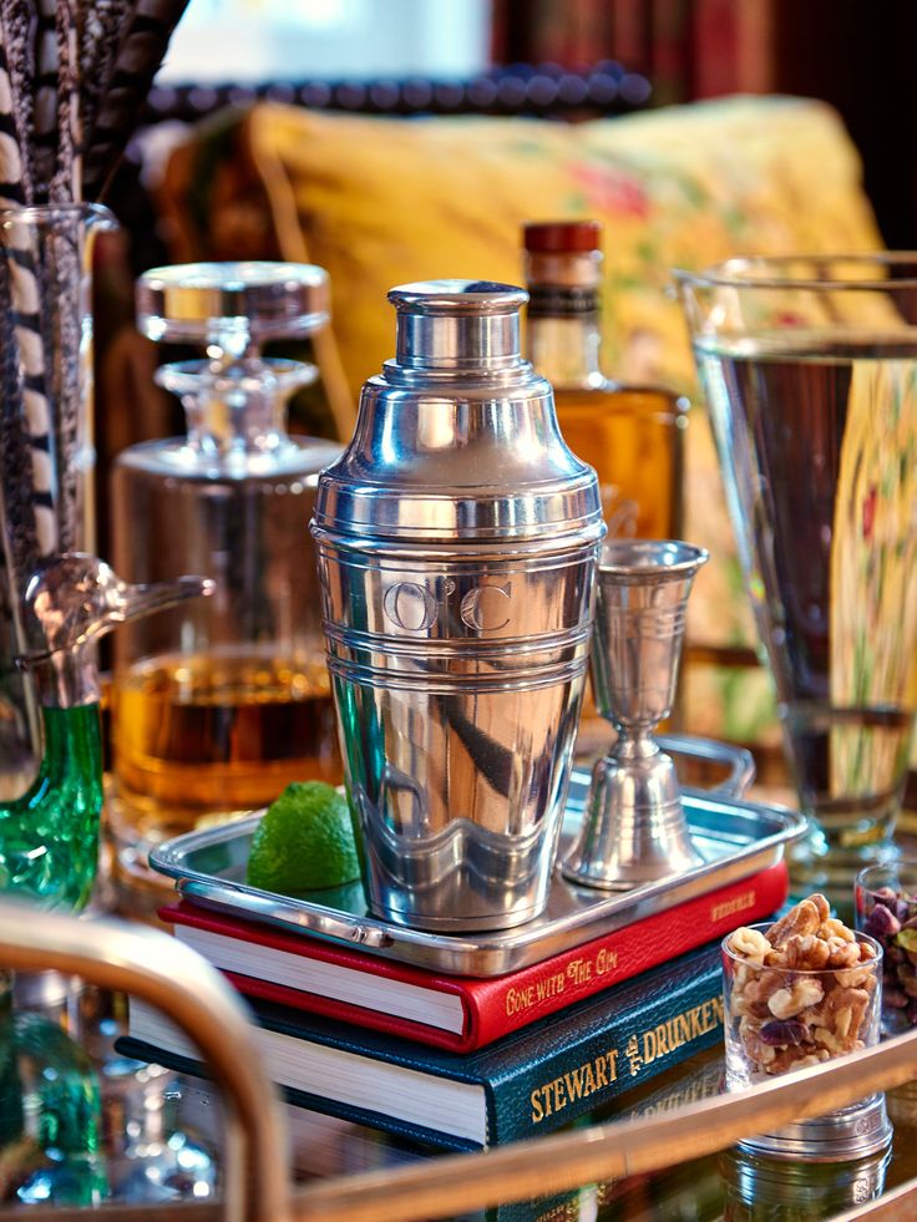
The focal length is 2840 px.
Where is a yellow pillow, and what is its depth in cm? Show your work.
Location: (553, 172)
Opposite edges: (274, 217), (862, 197)
Size in the image = sqrt((862 - 274)^2 + (217 - 197)^2) = 588 px
True size: about 39.4 cm
Depth = focal length * true size / size in the image = 2840 * 39.4 / 588 = 190.3 cm
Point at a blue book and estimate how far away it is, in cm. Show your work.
Location: (481, 1076)
Opposite edges: (122, 1051), (720, 1037)
Size in the image = sqrt((720 - 122)^2 + (1051 - 1037)^2) = 598 px
True size: about 20.6 cm
Depth = focal length * true size / size in the image = 2840 * 20.6 / 598 = 97.8 cm
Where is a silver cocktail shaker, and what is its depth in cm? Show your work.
Location: (456, 614)
Opposite edges: (456, 280), (456, 928)
Size in the image = 928 - 280 = 648 px
True size: about 21.7 cm
Depth = focal length * true size / size in the image = 2840 * 21.7 / 648 = 95.1 cm
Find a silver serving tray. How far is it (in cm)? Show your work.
Location: (484, 953)
Opposite edges: (155, 868), (802, 833)
Size in the image = sqrt((802 - 155)^2 + (868 - 833)^2) = 648 px
True size: about 23.3 cm
Depth = focal length * true size / size in the image = 2840 * 23.3 / 648 = 102.1 cm
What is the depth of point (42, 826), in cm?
110.1
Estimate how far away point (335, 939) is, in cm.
98.2
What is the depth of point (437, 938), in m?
0.960
